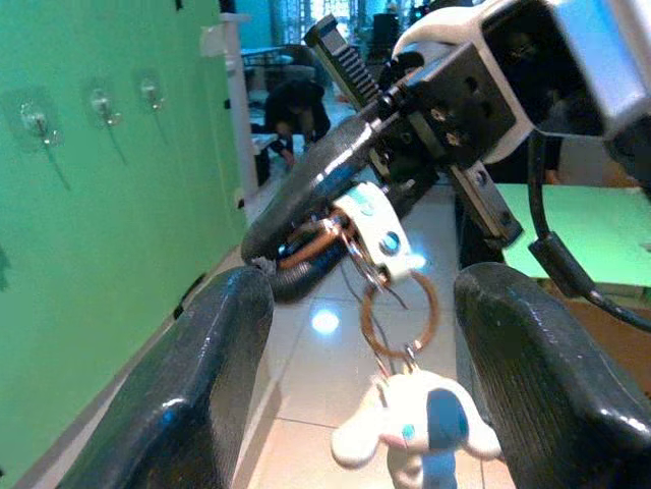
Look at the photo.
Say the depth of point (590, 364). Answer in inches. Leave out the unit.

2.4

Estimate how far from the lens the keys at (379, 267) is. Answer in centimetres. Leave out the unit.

12.3

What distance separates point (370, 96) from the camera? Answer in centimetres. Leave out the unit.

16.0

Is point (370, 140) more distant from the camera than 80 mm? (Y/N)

Y

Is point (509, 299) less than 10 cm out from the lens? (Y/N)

Y

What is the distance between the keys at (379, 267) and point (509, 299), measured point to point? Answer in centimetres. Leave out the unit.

4.9

